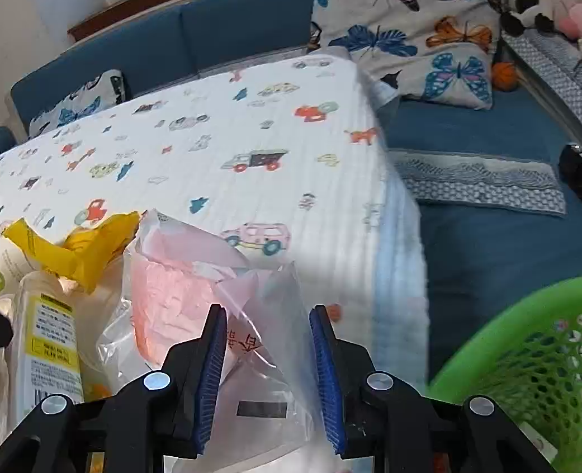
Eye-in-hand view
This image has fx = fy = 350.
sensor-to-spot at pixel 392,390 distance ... 7.5 cm
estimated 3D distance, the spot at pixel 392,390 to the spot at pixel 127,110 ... 52.4 cm
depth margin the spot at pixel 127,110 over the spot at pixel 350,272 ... 25.7 cm
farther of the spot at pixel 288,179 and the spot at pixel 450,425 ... The spot at pixel 288,179
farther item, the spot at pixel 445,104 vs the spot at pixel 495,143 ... The spot at pixel 445,104
